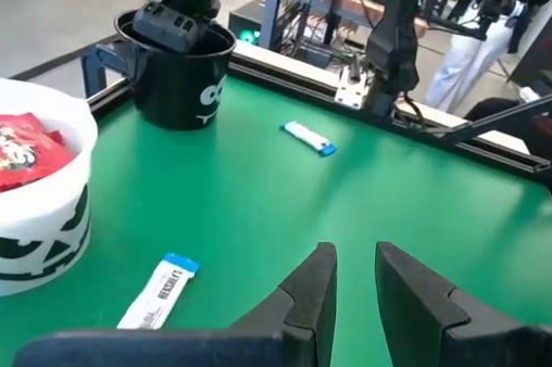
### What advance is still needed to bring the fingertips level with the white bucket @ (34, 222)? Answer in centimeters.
12.0

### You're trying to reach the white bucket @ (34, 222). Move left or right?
left

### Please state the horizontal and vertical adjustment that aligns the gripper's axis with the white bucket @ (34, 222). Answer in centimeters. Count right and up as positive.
(-21.0, -4.1)

